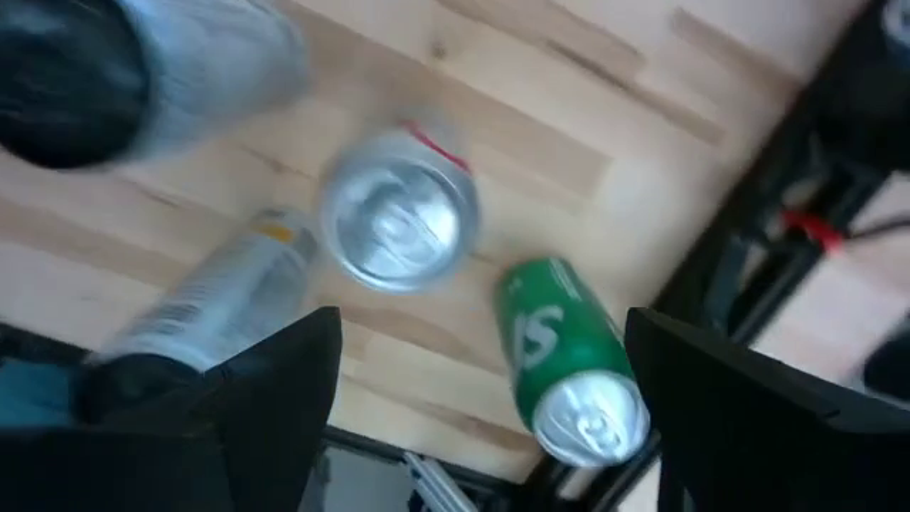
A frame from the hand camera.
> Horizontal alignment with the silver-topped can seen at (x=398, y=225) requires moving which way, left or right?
It's left for the silver-topped can seen at (x=398, y=225).
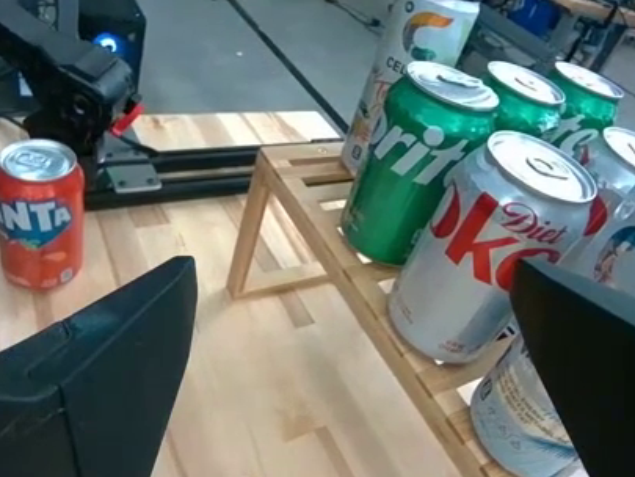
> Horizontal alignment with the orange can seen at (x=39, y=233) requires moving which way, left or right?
It's left for the orange can seen at (x=39, y=233).
